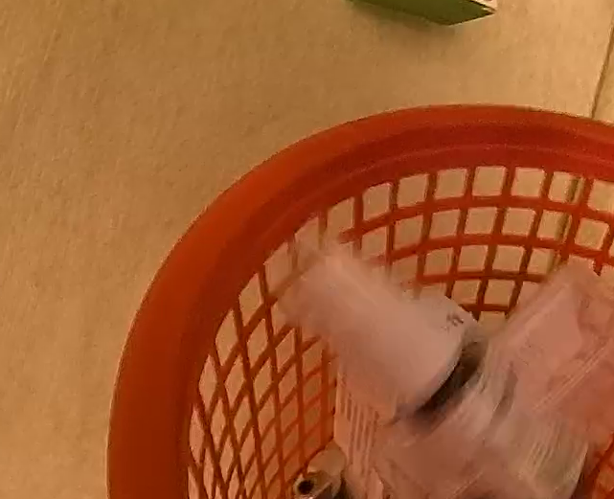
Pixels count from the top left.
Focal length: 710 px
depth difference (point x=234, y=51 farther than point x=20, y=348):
4.6 centimeters.
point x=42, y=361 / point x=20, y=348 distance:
0.9 centimeters.
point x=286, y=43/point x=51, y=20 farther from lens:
Point x=286, y=43.
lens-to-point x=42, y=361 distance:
21.7 centimeters.
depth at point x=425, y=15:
30.4 centimeters.
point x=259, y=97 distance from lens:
26.4 centimeters.
